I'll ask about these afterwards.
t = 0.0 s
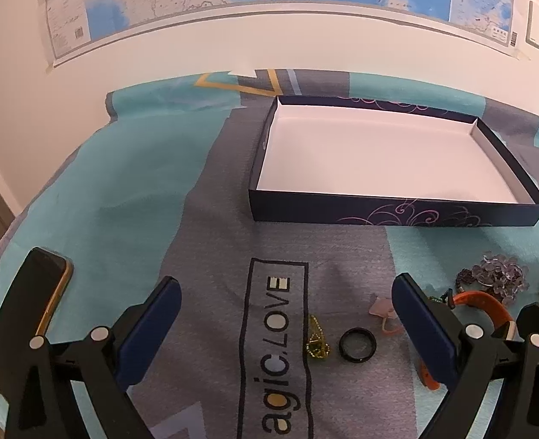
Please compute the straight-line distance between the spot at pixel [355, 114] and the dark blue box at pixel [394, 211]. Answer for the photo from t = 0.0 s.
17.6 centimeters.
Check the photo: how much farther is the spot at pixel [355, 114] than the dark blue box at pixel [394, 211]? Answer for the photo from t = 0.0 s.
12.1 centimeters.
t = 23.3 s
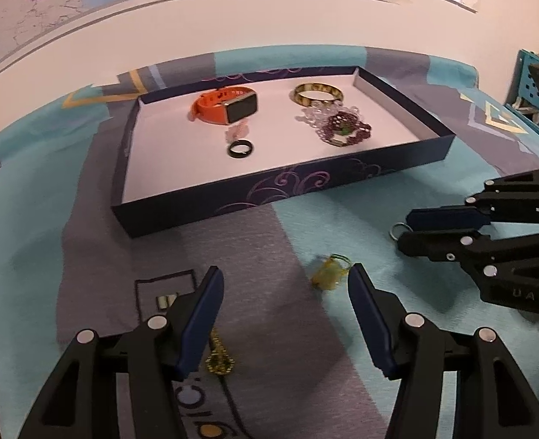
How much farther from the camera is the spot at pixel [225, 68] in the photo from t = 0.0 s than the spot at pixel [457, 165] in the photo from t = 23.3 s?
15.0 centimeters.
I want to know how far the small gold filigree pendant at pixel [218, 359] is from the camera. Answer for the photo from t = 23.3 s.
11.6 centimeters.
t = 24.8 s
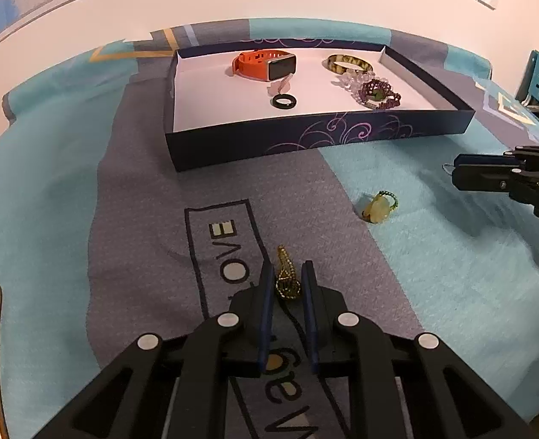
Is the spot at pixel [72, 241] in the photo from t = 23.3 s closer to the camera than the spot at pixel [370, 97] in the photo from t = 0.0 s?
Yes.
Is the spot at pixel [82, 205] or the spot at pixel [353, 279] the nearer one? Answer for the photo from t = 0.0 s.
The spot at pixel [353, 279].
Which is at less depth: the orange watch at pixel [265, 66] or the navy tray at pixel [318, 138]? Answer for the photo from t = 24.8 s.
The navy tray.
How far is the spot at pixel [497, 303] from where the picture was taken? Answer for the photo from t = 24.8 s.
11.4 centimeters.
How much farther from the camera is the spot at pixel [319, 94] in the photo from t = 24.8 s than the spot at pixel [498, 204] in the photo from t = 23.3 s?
11.5 centimeters.
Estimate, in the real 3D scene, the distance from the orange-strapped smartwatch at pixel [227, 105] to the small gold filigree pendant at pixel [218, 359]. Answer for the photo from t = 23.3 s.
21.5 centimeters.
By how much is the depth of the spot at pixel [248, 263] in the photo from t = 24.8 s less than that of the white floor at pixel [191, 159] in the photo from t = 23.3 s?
8.3 centimeters.
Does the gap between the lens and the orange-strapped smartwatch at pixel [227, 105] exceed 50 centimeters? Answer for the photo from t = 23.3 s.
No.
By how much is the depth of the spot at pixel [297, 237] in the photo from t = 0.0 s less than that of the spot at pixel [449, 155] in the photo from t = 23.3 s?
3.2 centimeters.
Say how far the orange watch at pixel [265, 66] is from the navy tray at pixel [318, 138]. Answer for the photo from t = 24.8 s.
11.7 centimeters.
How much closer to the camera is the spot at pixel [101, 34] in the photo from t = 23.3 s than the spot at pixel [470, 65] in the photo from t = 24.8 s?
16.1 centimeters.
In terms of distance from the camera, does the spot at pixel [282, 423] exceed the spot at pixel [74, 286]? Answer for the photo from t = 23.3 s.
No.
